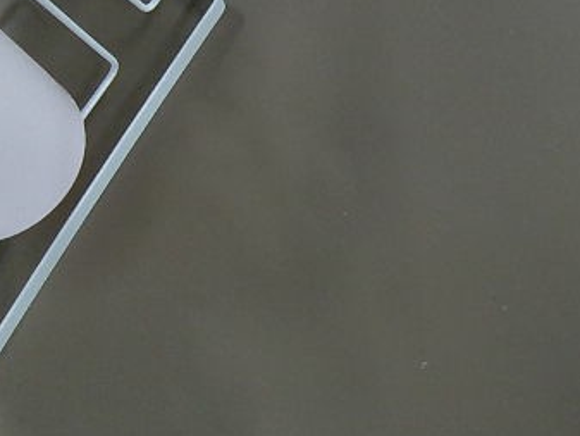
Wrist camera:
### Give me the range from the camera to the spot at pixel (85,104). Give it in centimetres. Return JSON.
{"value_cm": 40.6}

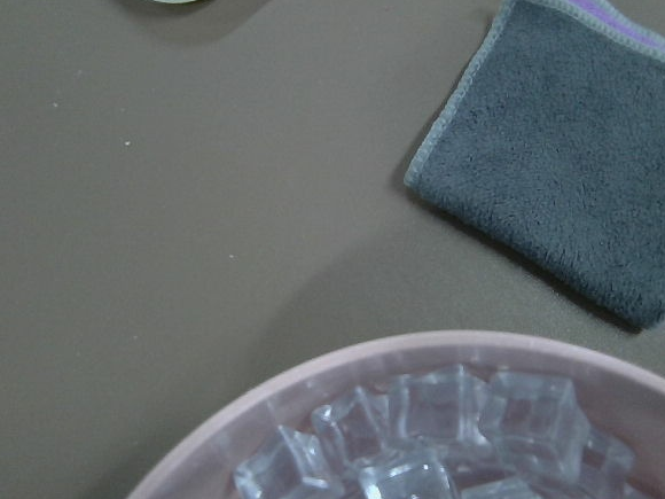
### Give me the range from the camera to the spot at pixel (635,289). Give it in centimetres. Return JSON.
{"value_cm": 21.5}

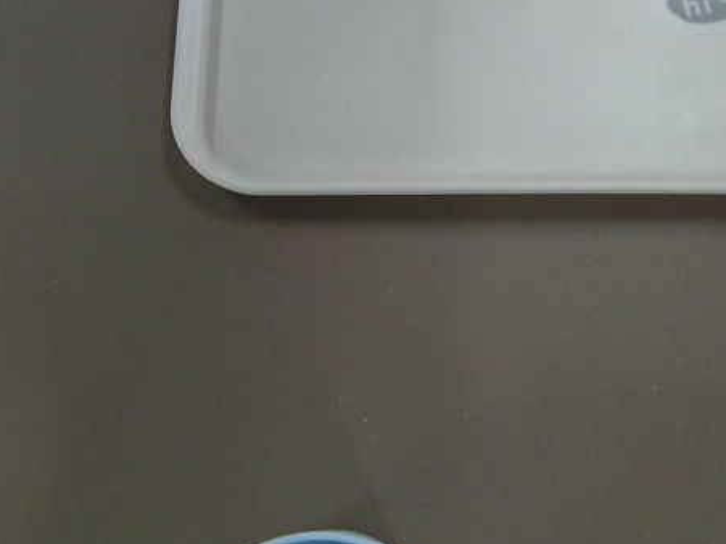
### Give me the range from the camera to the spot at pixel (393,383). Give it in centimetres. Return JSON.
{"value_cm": 26.7}

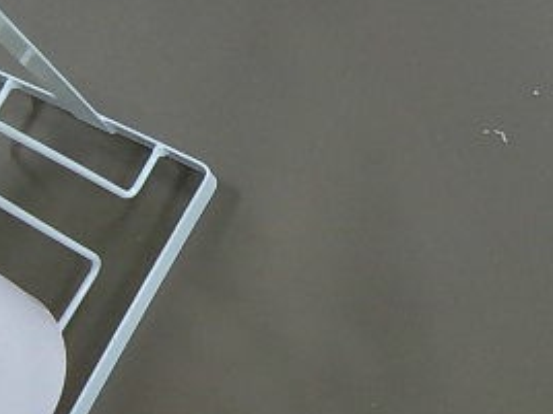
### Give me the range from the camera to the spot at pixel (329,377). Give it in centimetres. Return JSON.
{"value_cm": 40.2}

